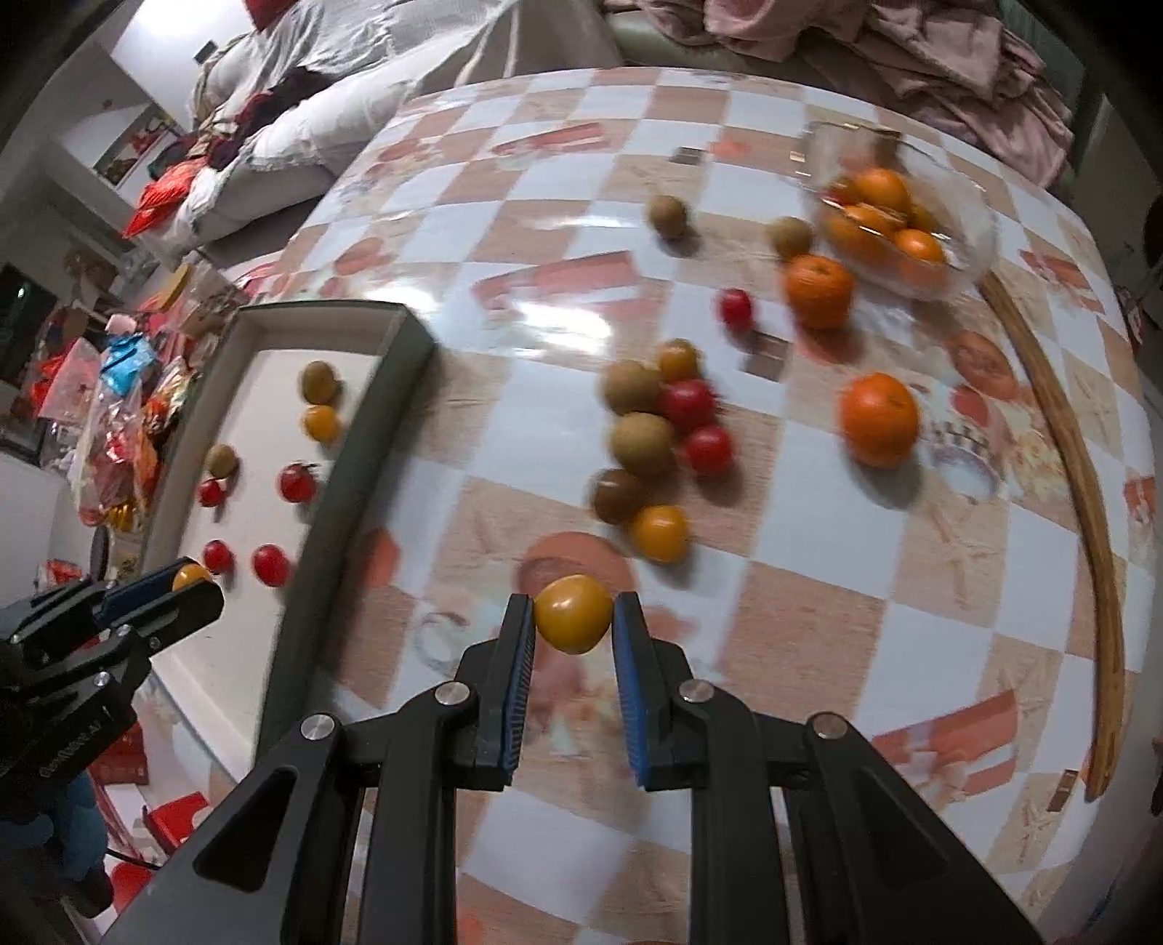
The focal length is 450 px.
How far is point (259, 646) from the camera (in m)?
0.209
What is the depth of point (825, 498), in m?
0.163
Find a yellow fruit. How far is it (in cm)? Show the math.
Location: (575, 608)
Edge pixels: (545, 640), (601, 584)
Apparent span = √((601 − 545)² + (640 − 584)²) = 79 px
Physical span ≈ 2.1 cm
Depth = focal length × physical span / apparent span = 450 × 2.1 / 79 = 12.0 cm
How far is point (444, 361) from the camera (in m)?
0.228
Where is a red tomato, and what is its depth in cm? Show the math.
Location: (709, 448)
Edge pixels: (701, 428), (717, 474)
Apparent span = √((717 − 701)² + (474 − 428)²) = 49 px
Physical span ≈ 1.9 cm
Depth = focal length × physical span / apparent span = 450 × 1.9 / 49 = 17.4 cm
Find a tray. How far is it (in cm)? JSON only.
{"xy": [240, 677], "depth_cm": 20.8}
